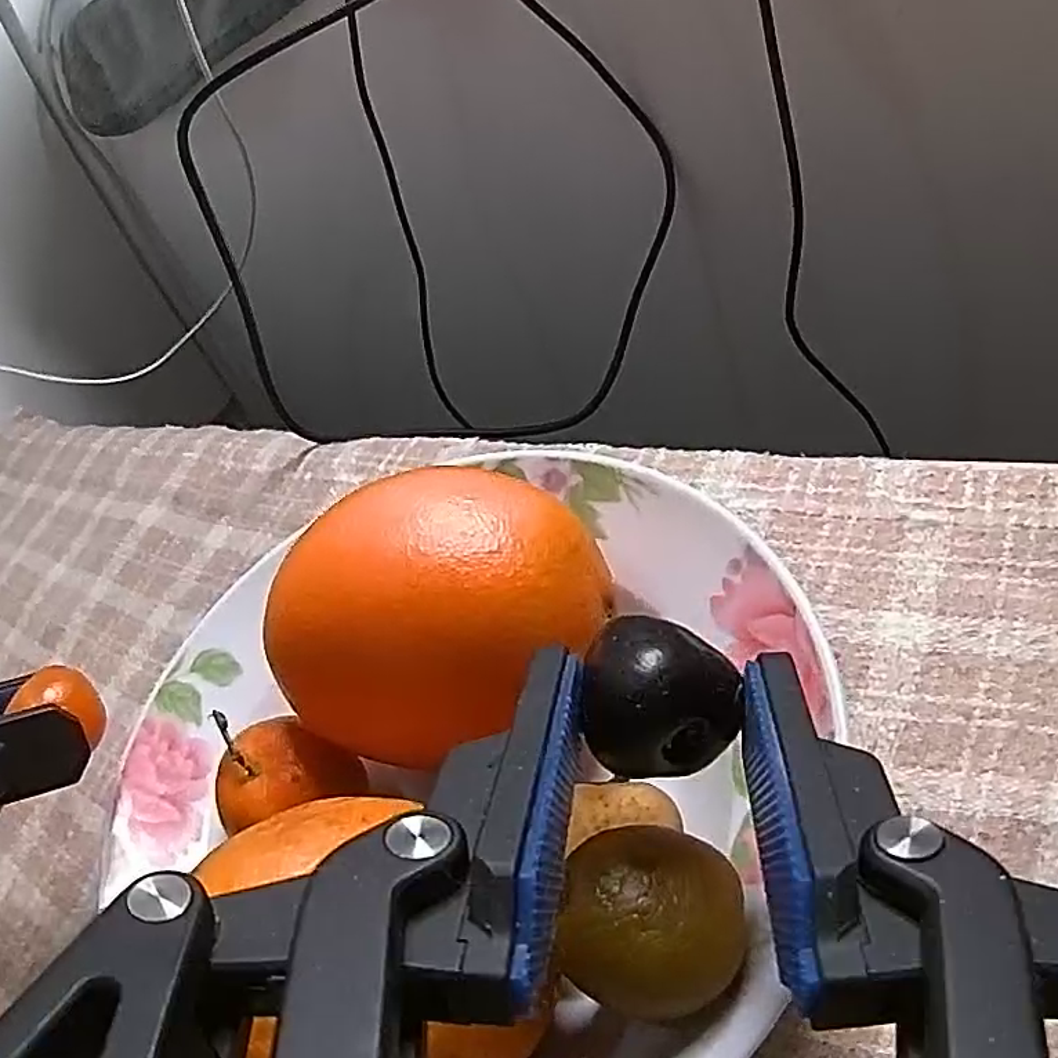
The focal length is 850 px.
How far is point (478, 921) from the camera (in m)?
0.069
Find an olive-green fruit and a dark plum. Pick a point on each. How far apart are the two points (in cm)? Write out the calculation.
Olive-green fruit: pixel (655, 919), depth ≈ 11.4 cm
Dark plum: pixel (658, 712), depth ≈ 11.6 cm
Offset in the image plane ≈ 3.3 cm
Depth offset = 11.6 − 11.4 = 0.2 cm
Straight-line distance = √(offset in the image plane² + depth offset²) = √(3.3² + 0.2²) = 3.3 cm
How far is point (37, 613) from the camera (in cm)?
29.3
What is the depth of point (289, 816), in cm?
12.7
